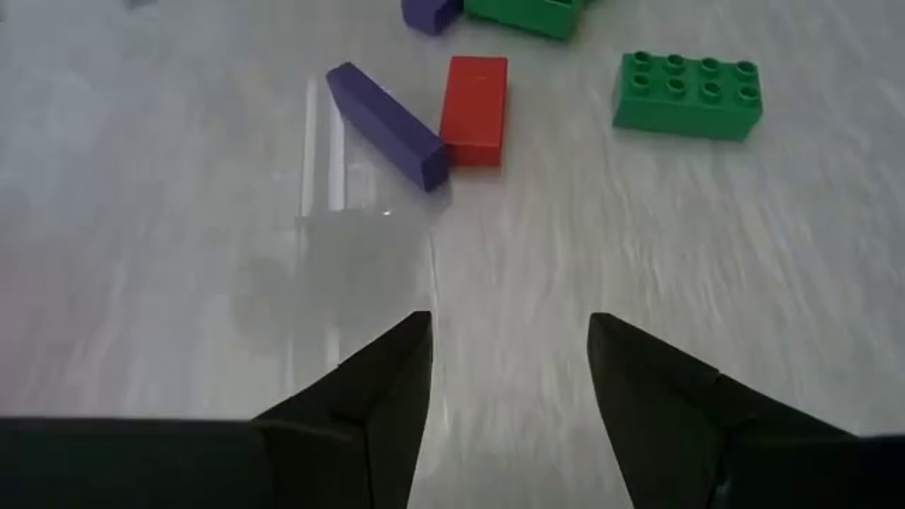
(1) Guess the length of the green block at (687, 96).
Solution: Estimated 6.4 centimeters.
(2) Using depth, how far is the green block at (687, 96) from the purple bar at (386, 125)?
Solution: Looks like 14.2 centimeters.
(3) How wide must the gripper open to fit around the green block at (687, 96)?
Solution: That'd be about 3.7 centimeters.
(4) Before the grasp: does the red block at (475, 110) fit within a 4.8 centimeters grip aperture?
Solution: Yep
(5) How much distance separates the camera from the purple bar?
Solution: Around 21.3 centimeters.
